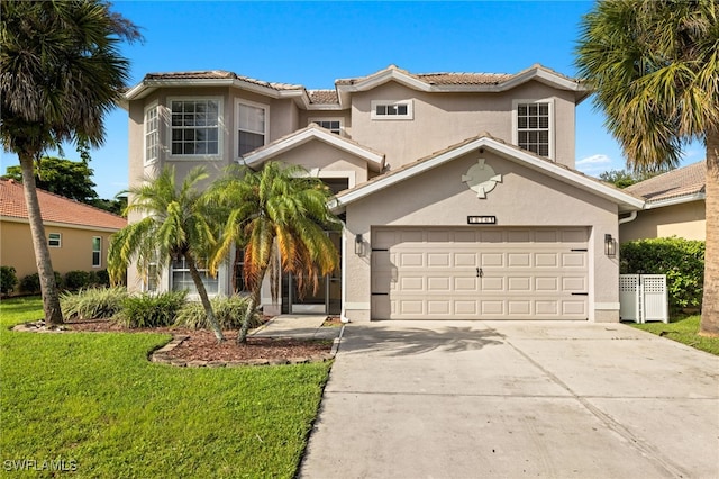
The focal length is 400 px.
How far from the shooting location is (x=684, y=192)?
1277cm

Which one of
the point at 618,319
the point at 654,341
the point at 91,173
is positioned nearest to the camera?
the point at 654,341

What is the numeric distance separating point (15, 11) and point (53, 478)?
33.5 ft

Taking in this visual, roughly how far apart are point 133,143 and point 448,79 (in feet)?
36.9

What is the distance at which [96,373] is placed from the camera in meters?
6.15

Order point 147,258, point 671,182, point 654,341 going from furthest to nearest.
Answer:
point 671,182 → point 654,341 → point 147,258

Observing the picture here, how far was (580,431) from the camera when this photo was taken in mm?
4473

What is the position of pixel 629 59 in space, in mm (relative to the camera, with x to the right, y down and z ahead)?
(6472, -4319, 9531)

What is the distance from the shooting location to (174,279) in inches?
497

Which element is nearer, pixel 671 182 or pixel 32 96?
pixel 32 96

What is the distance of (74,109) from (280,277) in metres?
6.52

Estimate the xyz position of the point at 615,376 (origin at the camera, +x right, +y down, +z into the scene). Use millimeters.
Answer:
(4082, 2180, 6355)

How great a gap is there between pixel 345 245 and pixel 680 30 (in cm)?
909

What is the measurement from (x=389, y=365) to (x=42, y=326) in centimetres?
898

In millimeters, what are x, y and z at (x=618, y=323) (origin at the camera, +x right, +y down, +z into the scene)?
(6955, 2248, 10688)

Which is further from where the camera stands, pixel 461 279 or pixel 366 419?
pixel 461 279

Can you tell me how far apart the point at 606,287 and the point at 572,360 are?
4.54 metres

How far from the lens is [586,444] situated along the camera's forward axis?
4.18m

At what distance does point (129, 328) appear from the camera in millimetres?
9852

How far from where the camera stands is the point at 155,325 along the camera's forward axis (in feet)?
33.5

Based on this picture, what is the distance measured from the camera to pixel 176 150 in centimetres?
1276

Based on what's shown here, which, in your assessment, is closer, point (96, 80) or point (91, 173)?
point (96, 80)

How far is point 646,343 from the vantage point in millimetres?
8484
